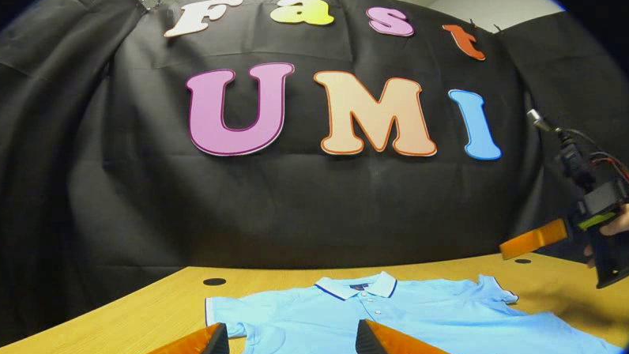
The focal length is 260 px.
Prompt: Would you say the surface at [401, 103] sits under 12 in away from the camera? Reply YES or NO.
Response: NO

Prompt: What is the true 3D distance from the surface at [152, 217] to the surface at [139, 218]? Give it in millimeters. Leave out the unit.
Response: 42

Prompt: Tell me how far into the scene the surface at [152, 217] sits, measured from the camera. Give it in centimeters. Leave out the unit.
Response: 58.2

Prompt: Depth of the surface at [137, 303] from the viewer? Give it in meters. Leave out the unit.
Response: 0.292

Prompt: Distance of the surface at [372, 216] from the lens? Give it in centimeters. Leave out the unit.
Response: 63.0

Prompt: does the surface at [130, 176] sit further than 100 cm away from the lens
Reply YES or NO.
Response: NO

